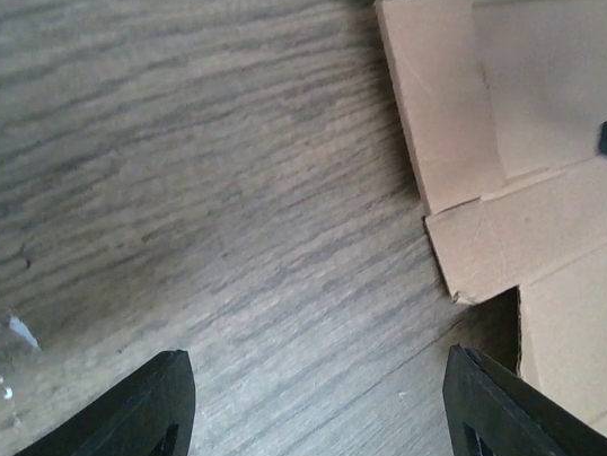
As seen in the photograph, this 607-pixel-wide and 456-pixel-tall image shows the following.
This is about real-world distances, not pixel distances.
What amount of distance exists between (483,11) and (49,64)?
20.5 centimetres

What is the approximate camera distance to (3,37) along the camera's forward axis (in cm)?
13.6

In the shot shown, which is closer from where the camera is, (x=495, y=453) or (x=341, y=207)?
(x=495, y=453)

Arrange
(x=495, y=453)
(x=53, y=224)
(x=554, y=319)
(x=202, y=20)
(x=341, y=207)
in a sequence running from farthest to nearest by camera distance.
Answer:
(x=554, y=319), (x=341, y=207), (x=202, y=20), (x=53, y=224), (x=495, y=453)

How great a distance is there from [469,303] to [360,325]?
0.057 meters

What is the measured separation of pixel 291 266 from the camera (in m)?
0.173

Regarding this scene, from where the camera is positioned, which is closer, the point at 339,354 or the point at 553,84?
the point at 339,354

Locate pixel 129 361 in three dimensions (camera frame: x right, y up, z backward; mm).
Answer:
(-57, -44, -147)

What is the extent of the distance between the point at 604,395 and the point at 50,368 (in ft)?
0.921

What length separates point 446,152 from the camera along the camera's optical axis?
0.182 meters

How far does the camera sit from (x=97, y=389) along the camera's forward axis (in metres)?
0.143

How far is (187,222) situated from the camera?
0.157m

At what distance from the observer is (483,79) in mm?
194

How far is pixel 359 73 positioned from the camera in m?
0.190

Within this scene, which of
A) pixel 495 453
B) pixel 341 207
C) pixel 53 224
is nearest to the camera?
pixel 495 453

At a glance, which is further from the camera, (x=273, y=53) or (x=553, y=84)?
(x=553, y=84)

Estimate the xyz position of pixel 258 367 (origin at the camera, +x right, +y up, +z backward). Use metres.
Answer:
(-0.016, -0.051, -0.165)

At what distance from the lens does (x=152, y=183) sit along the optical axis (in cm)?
15.3

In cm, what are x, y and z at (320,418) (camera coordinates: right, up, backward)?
(0.7, -7.5, -17.5)

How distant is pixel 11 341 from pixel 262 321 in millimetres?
79

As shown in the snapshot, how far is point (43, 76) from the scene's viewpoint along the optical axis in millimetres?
141

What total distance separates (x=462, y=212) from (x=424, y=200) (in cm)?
4.1
